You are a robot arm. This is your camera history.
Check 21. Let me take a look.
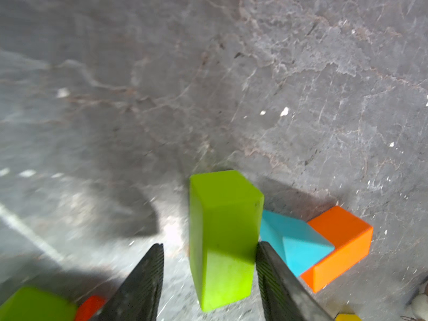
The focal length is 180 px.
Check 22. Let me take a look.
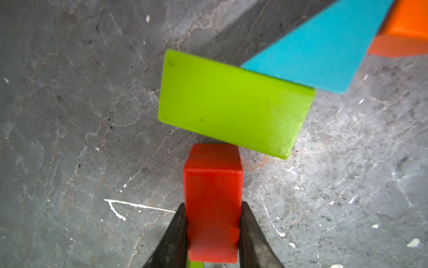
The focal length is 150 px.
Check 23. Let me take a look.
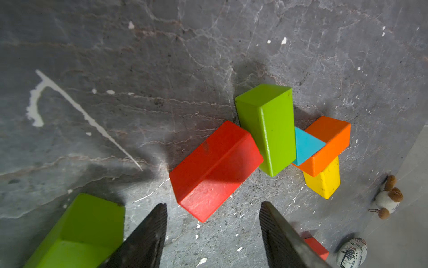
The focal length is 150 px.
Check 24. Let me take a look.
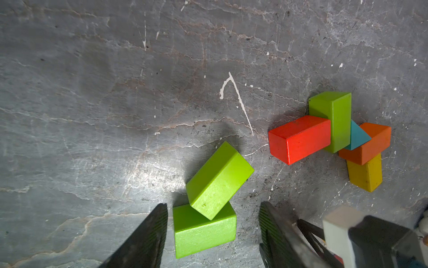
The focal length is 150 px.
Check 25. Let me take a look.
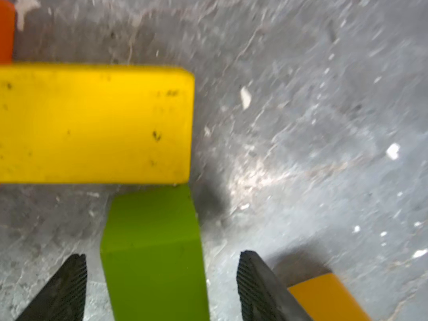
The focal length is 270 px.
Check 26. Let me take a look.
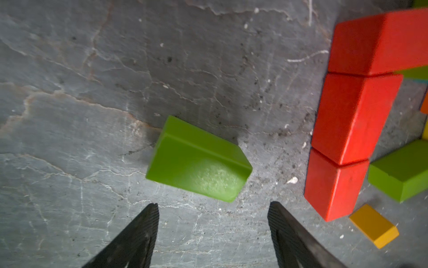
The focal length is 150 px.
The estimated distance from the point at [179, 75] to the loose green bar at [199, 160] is 51 mm.
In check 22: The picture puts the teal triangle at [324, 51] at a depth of 51 mm.
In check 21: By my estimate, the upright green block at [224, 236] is 83 mm from the camera.
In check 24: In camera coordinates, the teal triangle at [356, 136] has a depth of 182 mm.
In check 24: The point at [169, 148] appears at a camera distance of 142 mm.
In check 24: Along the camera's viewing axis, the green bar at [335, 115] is 162 mm out.
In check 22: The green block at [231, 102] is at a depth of 60 mm.
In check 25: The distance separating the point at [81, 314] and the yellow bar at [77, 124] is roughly 63 mm.
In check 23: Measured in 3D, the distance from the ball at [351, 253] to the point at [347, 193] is 188 mm.
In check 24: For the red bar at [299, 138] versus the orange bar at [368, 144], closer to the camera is the red bar.
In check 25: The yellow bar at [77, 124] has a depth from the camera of 60 mm.
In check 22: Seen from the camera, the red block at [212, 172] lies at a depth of 72 mm.
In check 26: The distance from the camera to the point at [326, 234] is 207 mm.
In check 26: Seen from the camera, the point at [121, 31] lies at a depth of 82 mm.
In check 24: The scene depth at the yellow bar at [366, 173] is 216 mm.
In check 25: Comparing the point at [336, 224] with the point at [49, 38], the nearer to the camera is the point at [49, 38].
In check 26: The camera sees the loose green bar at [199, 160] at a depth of 86 mm.
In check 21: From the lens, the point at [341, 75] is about 118 mm away.
